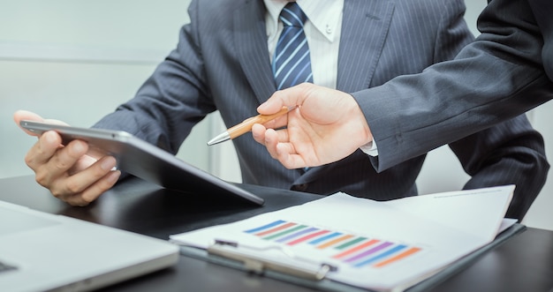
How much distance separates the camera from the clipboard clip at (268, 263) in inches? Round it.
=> 25 in
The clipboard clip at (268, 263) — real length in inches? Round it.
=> 4 in
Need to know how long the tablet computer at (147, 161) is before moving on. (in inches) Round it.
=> 10 in
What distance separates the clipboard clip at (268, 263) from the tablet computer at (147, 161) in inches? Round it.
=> 8 in
